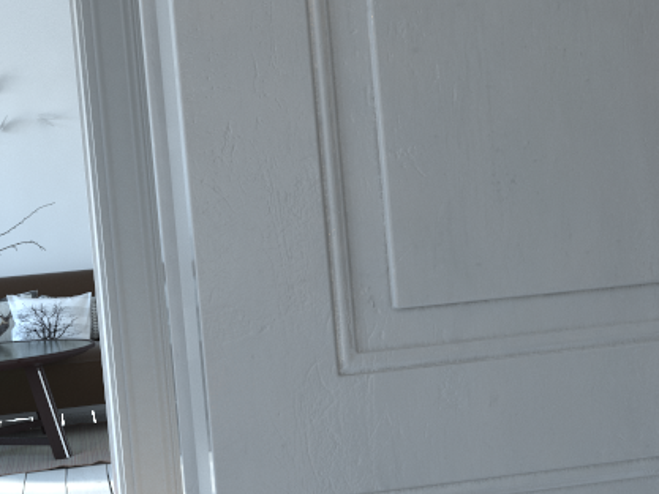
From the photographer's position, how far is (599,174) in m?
1.34

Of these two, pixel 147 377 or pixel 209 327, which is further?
pixel 147 377

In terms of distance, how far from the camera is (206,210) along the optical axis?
4.17ft

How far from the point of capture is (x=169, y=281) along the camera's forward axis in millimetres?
1622

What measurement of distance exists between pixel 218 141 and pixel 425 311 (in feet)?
0.82

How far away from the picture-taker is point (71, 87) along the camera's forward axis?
27.0ft

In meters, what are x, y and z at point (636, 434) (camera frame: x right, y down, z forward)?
(0.30, 0.18, 1.35)

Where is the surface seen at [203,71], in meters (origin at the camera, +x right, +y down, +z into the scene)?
(-0.11, -0.16, 1.27)

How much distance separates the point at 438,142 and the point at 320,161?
4.5 inches

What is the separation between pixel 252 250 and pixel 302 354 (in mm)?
107

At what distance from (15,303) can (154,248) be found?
141 inches

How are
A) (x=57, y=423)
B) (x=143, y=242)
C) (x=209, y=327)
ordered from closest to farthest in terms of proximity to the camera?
1. (x=209, y=327)
2. (x=143, y=242)
3. (x=57, y=423)

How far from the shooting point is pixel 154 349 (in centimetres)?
431

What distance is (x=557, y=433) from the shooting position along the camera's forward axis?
4.38 ft

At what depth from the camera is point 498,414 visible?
1.33 m

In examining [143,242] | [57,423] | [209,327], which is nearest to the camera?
[209,327]

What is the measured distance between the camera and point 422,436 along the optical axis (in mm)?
1311

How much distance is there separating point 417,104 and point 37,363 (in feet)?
17.7

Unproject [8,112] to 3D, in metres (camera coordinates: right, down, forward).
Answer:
(-1.85, -0.78, 8.15)

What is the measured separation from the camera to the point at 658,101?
1.35 metres

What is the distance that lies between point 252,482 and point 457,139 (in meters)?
0.37

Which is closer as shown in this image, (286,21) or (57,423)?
(286,21)

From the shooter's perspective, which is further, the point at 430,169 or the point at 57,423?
the point at 57,423
